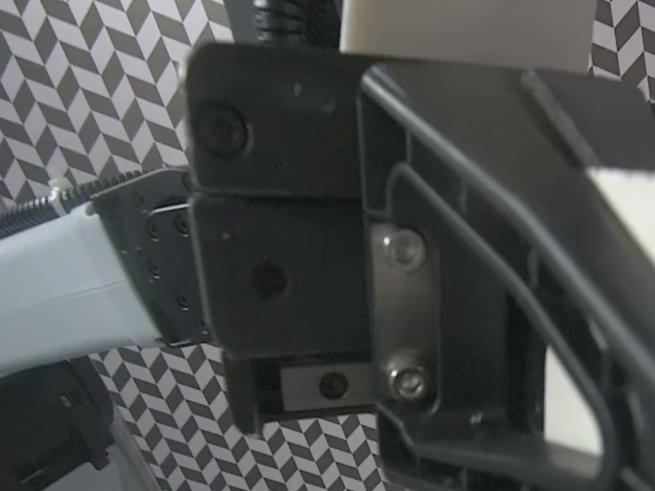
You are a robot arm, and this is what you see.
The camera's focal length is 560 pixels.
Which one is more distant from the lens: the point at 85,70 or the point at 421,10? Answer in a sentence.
The point at 85,70 is farther.
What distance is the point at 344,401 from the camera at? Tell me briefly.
11.2 centimetres, roughly.
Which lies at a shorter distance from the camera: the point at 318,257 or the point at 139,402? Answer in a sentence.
The closer one is the point at 318,257.
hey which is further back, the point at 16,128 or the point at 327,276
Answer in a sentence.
My answer is the point at 16,128.
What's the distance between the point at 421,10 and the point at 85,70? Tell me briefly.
63.4 centimetres or so.
